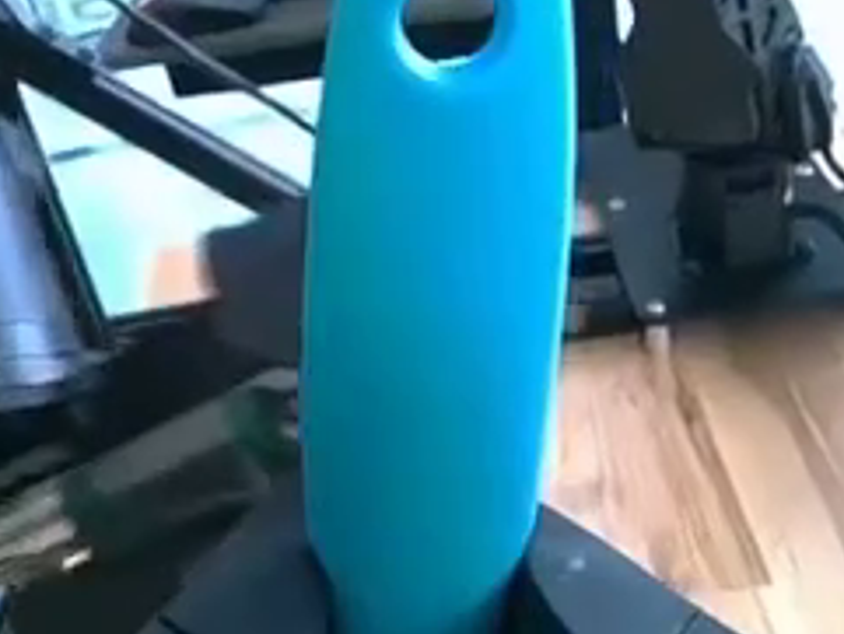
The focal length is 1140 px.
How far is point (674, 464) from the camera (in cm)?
52.6
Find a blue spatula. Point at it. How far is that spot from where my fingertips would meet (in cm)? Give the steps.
Where the fingertips would meet: at (397, 515), depth ≈ 10.9 cm
Blue spatula: at (446, 138), depth ≈ 7.2 cm
Ahead = object depth − fingertip depth = 7.2 − 10.9 = -3.7 cm
Right of the fingertips ≈ 0.0 cm
Down from the fingertips ≈ -3.0 cm
Distance = √(ahead² + right² + down²) = √((-3.7)² + 0.0² + (-3.0)²) = 4.8 cm
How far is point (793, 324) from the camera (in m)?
0.587
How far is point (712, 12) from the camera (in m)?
0.484
